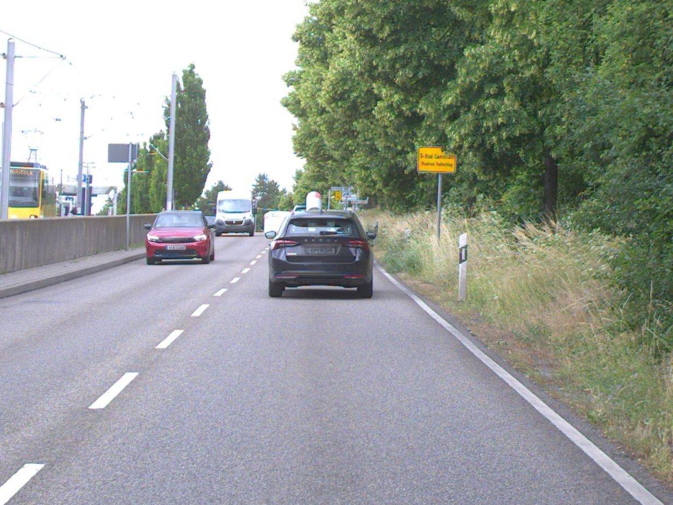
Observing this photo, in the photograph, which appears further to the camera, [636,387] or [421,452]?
[636,387]

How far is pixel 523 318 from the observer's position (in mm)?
25289

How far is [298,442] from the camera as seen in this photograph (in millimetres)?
12421

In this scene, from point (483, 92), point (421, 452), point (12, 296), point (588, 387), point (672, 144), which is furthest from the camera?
point (483, 92)

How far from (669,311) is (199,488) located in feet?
29.6

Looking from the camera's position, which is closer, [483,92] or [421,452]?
[421,452]

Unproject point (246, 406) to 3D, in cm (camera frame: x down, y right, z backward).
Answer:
(117, -69, -1448)

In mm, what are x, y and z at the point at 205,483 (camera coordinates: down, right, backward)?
(1278, -731, -10528)

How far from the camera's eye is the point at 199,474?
1081 centimetres

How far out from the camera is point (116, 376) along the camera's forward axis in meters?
17.0

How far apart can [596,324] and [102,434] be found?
837cm

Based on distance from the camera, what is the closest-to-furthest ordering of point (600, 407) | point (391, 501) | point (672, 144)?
point (391, 501)
point (600, 407)
point (672, 144)

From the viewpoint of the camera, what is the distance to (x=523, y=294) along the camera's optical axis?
24.8 meters

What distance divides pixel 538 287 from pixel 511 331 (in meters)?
2.87

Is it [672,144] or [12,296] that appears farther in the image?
[12,296]

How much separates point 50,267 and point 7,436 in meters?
28.3

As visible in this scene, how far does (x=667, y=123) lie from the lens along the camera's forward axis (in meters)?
16.5

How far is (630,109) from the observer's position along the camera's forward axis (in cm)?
1647

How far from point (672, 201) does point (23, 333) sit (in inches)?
343

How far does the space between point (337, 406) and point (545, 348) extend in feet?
22.3

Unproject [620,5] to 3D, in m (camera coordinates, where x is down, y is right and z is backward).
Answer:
(-2.51, 2.91, -19.27)

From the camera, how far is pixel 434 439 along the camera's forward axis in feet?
41.5

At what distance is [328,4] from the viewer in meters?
68.9
